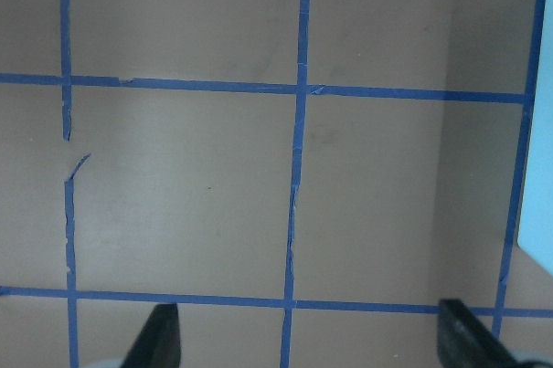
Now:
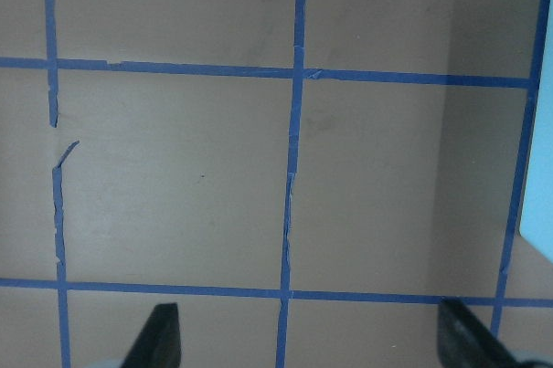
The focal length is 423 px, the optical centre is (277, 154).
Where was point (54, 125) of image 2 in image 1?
[67, 139]
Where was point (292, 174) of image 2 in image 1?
[296, 187]
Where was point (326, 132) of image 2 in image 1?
[329, 146]
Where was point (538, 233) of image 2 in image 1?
[535, 244]
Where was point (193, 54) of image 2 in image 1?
[201, 71]
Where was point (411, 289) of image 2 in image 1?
[412, 299]
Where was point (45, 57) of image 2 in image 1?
[59, 74]
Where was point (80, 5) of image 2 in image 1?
[94, 25]
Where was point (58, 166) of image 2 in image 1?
[70, 179]
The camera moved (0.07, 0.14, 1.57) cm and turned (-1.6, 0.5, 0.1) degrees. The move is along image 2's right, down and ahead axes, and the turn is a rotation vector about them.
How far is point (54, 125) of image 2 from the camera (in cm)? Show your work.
In image 1: (67, 139)
Lens distortion: small
Without the rotation = (67, 139) rotated by (1.6, -0.5, -0.1) degrees = (62, 127)
Disparity in x = 62 - 54 = 8 px, too small to triangulate
Depth by eye ≈ 43.6 cm
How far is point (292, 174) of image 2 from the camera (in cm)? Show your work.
In image 1: (296, 187)
Lens distortion: small
Without the rotation = (296, 187) rotated by (1.6, -0.5, -0.1) degrees = (292, 175)
Disparity in y = 175 - 174 = 1 px, too small to triangulate
Depth by eye ≈ 44.6 cm
